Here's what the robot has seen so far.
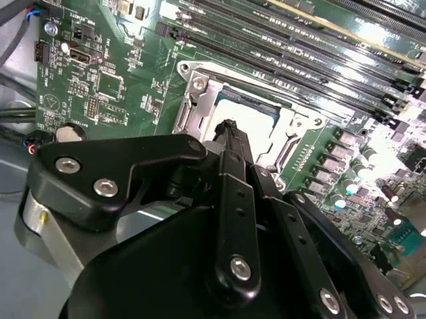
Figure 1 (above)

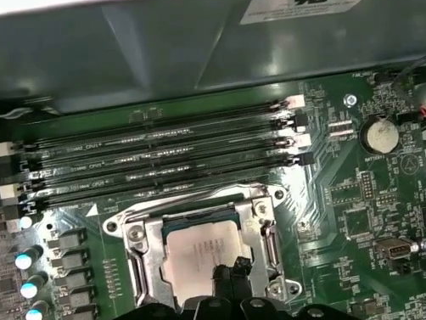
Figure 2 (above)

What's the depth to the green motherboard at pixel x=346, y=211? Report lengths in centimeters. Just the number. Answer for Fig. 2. 20
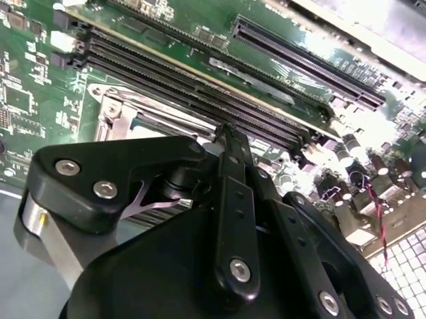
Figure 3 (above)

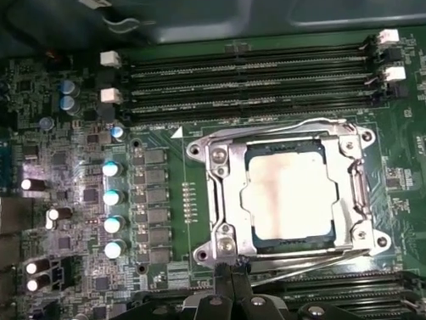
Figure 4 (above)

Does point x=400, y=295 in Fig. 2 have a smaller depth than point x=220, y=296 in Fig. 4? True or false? False.
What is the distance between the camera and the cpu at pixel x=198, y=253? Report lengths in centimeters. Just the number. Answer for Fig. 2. 18
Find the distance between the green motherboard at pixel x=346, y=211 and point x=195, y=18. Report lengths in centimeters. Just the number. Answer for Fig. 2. 16
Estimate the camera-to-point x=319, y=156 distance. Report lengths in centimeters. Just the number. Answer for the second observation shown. 20
